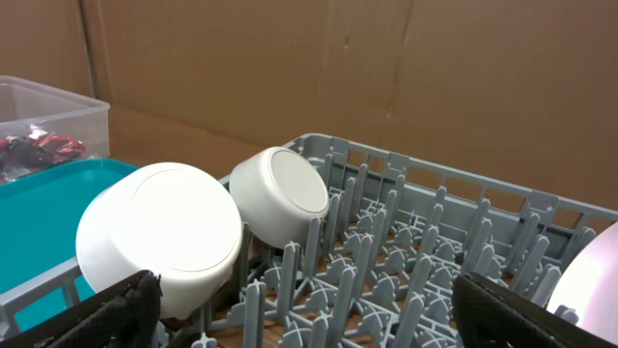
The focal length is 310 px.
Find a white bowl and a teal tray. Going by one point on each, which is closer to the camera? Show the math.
White bowl: pixel (161, 223), depth ≈ 22.2 cm
Teal tray: pixel (45, 199), depth ≈ 42.3 cm
Compare the depths: 22.2 < 42.3
Answer: white bowl
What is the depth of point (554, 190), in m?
0.500
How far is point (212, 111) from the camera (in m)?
0.750
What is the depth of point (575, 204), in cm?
38.4
